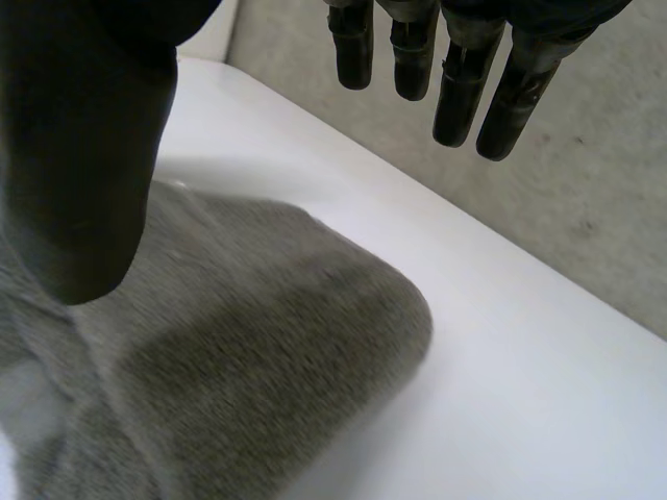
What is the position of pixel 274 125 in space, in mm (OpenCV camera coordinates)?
(-95, -208, 706)

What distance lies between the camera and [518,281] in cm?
54.6

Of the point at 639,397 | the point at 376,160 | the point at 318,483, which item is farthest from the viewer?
the point at 376,160

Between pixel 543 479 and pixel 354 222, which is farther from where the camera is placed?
pixel 354 222

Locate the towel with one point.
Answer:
[239, 365]

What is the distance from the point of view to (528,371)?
432 mm

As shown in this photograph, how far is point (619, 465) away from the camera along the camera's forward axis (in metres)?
0.376

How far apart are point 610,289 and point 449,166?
0.954 feet

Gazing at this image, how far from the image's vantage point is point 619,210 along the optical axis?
0.541 metres

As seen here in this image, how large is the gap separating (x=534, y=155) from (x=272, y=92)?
1.694ft

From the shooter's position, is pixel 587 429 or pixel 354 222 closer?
pixel 587 429

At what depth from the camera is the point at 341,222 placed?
53.6 centimetres

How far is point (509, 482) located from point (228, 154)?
50.0 cm

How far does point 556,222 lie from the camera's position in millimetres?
590

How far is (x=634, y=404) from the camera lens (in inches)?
17.19

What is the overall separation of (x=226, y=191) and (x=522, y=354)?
39.5 centimetres

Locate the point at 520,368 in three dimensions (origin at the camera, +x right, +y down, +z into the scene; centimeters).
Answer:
(20.2, 12.9, 43.2)

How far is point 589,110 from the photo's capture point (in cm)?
53.8
